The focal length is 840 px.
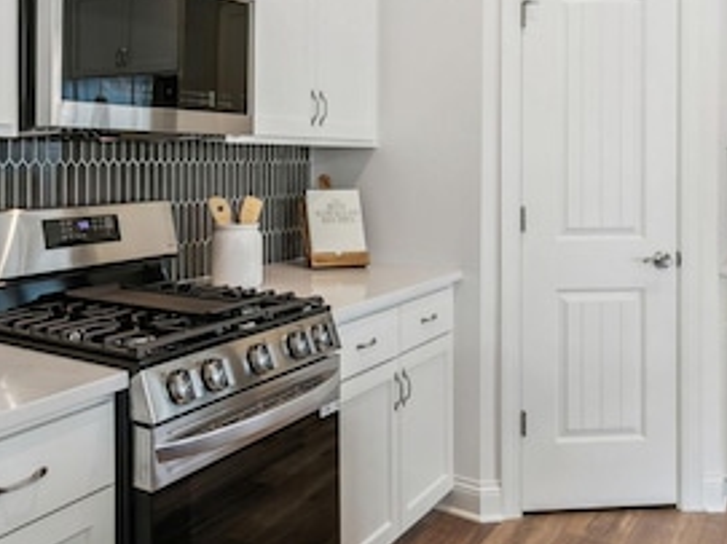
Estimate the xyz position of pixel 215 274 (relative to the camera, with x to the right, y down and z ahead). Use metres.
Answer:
(-0.46, 0.01, 2.55)

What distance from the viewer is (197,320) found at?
188cm

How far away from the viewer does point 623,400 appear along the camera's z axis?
341 centimetres

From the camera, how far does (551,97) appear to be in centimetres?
321

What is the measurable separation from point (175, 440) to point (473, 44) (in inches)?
81.3

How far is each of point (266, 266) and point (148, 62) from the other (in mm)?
1332

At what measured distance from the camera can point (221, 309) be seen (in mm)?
1979

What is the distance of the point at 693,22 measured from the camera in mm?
3276

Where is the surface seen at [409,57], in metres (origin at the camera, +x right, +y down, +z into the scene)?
(0.17, -0.84, 3.26)

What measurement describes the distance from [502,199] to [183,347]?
1.80m

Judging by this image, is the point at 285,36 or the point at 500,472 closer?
the point at 285,36

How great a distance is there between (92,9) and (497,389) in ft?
6.98

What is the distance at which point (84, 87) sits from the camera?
5.73 feet

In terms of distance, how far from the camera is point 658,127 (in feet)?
10.8

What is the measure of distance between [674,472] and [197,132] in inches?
91.3

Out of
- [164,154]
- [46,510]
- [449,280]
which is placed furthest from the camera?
[449,280]

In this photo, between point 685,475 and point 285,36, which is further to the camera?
point 685,475

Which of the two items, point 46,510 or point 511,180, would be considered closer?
point 46,510

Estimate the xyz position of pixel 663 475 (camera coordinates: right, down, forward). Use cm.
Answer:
(106, 72, 347)

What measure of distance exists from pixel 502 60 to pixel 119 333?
1985 millimetres

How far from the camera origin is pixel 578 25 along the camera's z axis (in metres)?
3.20

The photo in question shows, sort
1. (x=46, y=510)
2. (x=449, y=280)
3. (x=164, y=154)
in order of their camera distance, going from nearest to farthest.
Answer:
(x=46, y=510) < (x=164, y=154) < (x=449, y=280)

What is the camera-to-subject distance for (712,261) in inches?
133
